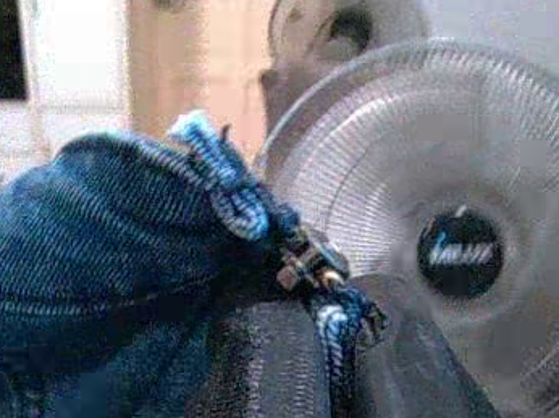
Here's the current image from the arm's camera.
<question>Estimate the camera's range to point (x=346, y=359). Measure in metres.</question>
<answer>0.077 m.</answer>
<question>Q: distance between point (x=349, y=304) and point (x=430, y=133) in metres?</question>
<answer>0.499 m.</answer>
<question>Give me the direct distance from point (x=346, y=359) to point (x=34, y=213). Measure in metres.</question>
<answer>0.053 m.</answer>
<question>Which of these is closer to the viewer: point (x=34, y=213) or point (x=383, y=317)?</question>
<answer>Point (x=383, y=317).</answer>
